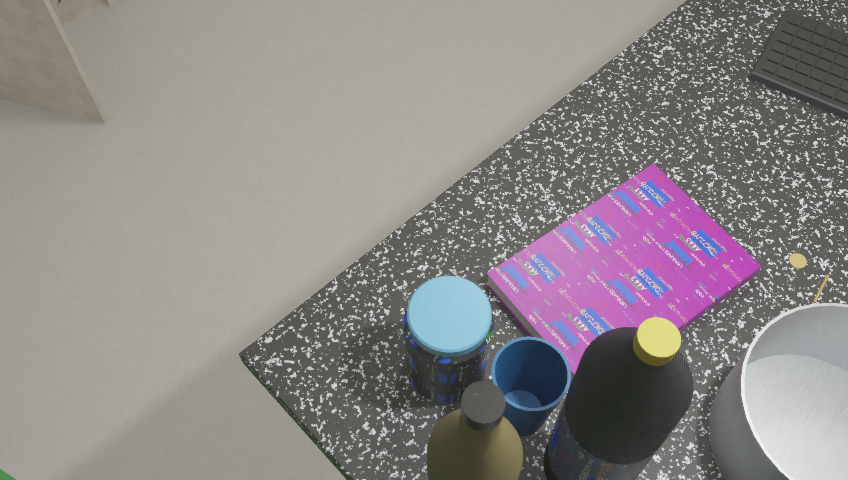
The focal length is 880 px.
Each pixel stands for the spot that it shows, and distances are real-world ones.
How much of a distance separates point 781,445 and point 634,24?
1605 millimetres

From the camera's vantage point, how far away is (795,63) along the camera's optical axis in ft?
3.680

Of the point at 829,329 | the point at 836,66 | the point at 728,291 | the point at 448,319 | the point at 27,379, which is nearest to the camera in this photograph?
the point at 448,319

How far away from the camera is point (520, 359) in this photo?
86.0cm

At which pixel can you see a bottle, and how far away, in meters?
[620,404], 0.646 meters

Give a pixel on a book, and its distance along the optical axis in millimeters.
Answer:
(622, 267), 962 millimeters

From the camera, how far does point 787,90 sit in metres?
1.111

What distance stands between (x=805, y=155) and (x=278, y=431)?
111.0cm

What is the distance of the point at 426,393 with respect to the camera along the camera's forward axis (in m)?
0.894

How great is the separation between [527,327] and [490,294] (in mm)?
57

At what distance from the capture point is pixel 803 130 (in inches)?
42.87

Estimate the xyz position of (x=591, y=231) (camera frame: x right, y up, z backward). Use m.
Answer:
(0.188, 0.010, -0.986)

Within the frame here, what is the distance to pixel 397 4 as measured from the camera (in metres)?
2.318

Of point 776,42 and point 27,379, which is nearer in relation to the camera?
point 776,42

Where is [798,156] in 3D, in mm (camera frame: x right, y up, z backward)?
(455, 101, -1069)

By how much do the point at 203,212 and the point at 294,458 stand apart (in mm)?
615

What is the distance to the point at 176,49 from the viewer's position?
2.239 meters

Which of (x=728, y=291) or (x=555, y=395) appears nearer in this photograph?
(x=555, y=395)

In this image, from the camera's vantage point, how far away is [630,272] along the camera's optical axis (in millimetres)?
959
